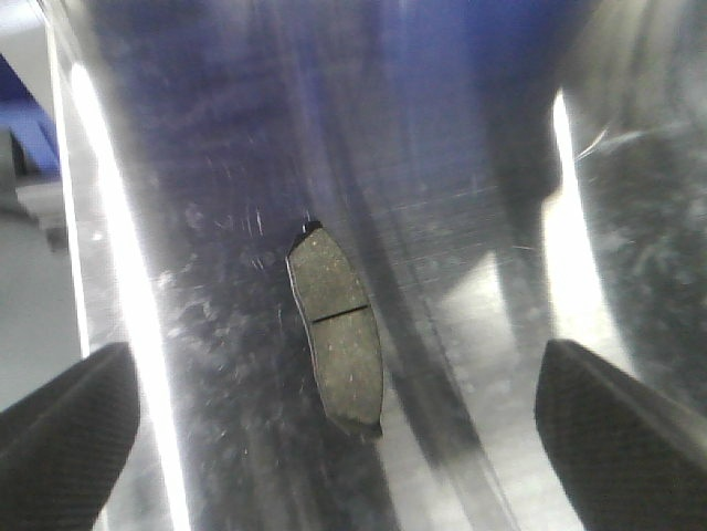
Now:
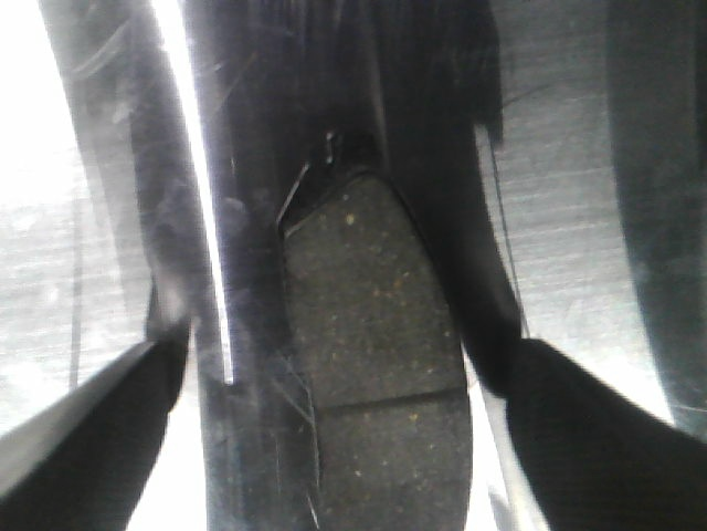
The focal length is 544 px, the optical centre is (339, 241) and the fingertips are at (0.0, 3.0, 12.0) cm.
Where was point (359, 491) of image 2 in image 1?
[332, 357]
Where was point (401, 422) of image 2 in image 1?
[345, 322]
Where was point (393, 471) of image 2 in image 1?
[345, 345]
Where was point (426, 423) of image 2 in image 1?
[355, 321]
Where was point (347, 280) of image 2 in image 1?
[316, 265]
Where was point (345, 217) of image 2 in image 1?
[312, 242]
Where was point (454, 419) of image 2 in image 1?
[366, 317]
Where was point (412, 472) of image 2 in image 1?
[353, 344]
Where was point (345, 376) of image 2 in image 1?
[320, 304]
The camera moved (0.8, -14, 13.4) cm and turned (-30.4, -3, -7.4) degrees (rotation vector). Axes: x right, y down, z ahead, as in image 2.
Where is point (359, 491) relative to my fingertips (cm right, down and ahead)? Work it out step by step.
Match in image 1: (332, 357)
Lens distortion: small
With the camera's turn undone = (332, 357) rotated by (30.4, 3, 7.4) degrees = (365, 61)
Shift in y = 61 − 491 = -430 px
Pixels from centre = 61 − 241 = -180 px
Depth = (focal length × move down − pixels from centre × move ahead) ÷ shift = (544 × (-14) − (-180) × 13.4) ÷ (-430) = (-7616 − (-2412)) ÷ (-430) = -5204 ÷ (-430) = 12.1 cm
Right of the camera = (x − centre x) × depth ÷ focal length = (359 − 339) × 12.1 ÷ 544 = 0.4 cm
Down from the camera = (y − centre y) × depth ÷ focal length = (491 − 241) × 12.1 ÷ 544 = 5.6 cm
From the fingertips = (right, down, depth) − fingertips = (0.4, 5.6, 12.1) − (0.0, 3.0, 12.0) = (0.4, 2.6, 0.1) cm
Is that point where the fingertips would close? no
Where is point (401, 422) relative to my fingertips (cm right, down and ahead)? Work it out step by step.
Match in image 1: (345, 322)
Lens distortion: small
With the camera's turn undone = (345, 322) rotated by (30.4, 3, 7.4) degrees = (384, 25)
Shift in y = 25 − 422 = -397 px
Pixels from centre = 25 − 241 = -216 px
Depth = (focal length × move down − pixels from centre × move ahead) ÷ shift = (544 × (-14) − (-216) × 13.4) ÷ (-397) = (-7616 − (-2894.4)) ÷ (-397) = -4721.6 ÷ (-397) = 11.9 cm
Right of the camera = (x − centre x) × depth ÷ focal length = (401 − 339) × 11.9 ÷ 544 = 1.4 cm
Down from the camera = (y − centre y) × depth ÷ focal length = (422 − 241) × 11.9 ÷ 544 = 4.0 cm
From the fingertips = (right, down, depth) − fingertips = (1.4, 4.0, 11.9) − (0.0, 3.0, 12.0) = (1.4, 1.0, -0.1) cm
Is that point where the fingertips would close? yes
